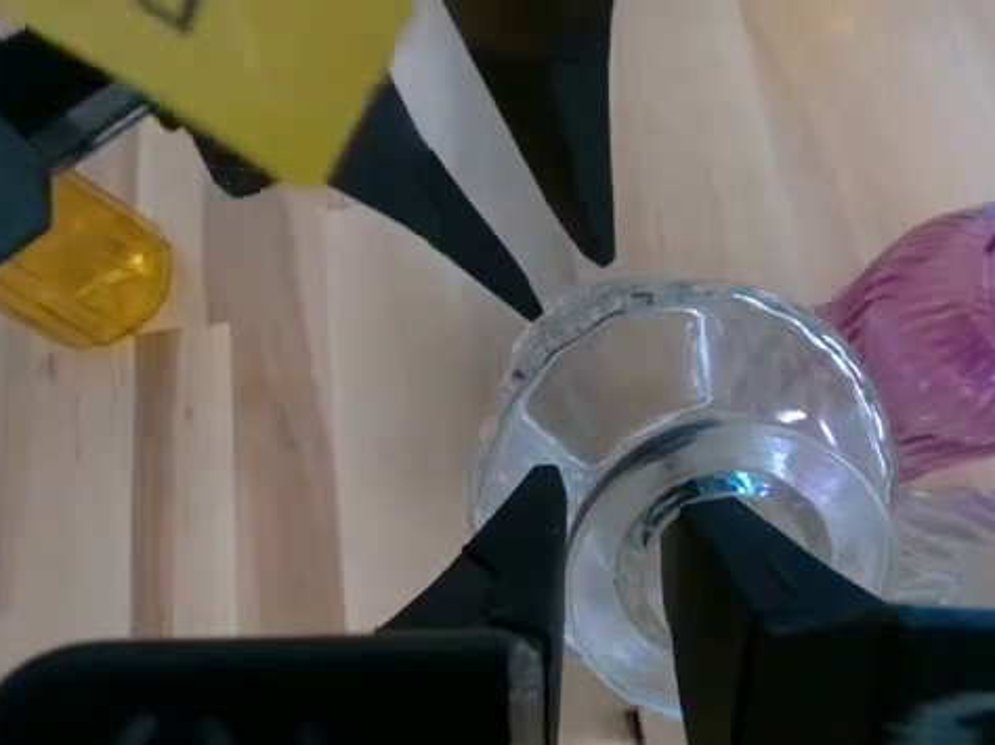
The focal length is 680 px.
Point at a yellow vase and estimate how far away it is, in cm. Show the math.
Pixel: (82, 284)
Edge pixels: (38, 333), (131, 211)
Apparent size = sqrt((131 - 38)^2 + (333 - 211)^2) = 153 px
Actual size: about 6.1 cm
Depth = focal length * actual size / apparent size = 680 * 6.1 / 153 = 27.1 cm
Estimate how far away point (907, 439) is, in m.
0.171
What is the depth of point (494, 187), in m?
0.316
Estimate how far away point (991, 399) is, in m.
0.145
